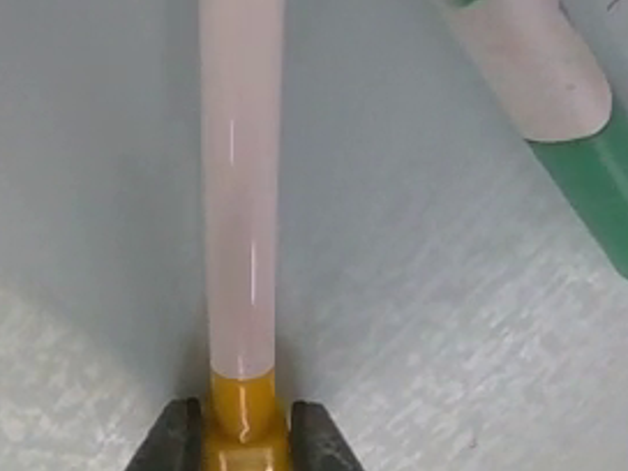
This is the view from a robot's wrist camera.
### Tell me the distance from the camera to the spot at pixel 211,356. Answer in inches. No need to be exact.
Approx. 5 in.

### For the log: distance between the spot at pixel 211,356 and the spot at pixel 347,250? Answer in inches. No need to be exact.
Approx. 1 in.

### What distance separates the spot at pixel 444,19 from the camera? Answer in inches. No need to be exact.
Approx. 5 in.

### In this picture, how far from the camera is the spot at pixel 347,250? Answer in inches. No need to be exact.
Approx. 6 in.

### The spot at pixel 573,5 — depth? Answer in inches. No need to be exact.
Approx. 5 in.

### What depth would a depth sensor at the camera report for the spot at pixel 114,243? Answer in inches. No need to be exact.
Approx. 5 in.

